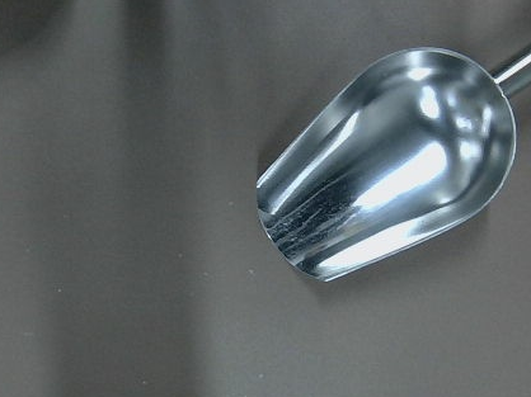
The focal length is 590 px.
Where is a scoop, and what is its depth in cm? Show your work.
Position in the image: (389, 164)
Edge pixels: (404, 50), (514, 159)
Size in pixels = √((514 − 404)² + (159 − 50)²) = 155 px
Actual size ≈ 8.1 cm
Distance from the camera = focal length × actual size ÷ size in pixels = 590 × 8.1 ÷ 155 = 30.8 cm
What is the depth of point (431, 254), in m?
0.350
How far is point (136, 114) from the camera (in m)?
0.346
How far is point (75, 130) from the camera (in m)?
0.346
